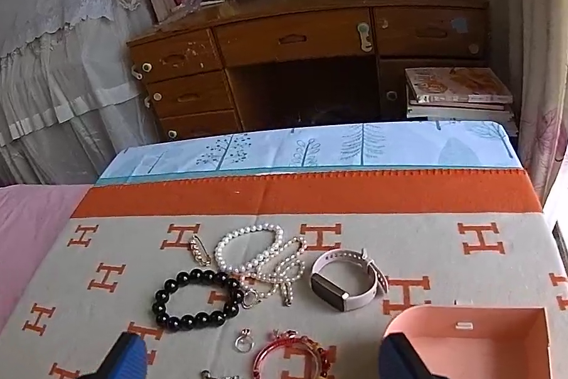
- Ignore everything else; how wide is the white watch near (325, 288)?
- Close to 6.2 centimetres.
